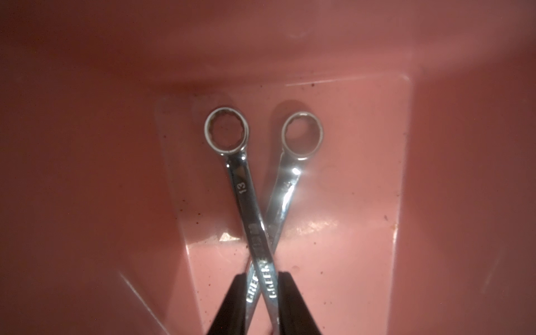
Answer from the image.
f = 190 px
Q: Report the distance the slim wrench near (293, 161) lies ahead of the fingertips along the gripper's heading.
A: Approx. 33 mm.
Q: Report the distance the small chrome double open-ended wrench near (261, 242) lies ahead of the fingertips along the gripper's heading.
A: Approx. 17 mm.
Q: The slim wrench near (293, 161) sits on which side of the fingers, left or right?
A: Right, that's it.
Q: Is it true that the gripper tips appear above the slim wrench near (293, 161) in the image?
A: No.
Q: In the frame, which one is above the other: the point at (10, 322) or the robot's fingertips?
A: The robot's fingertips appear above the point at (10, 322) in the frame.
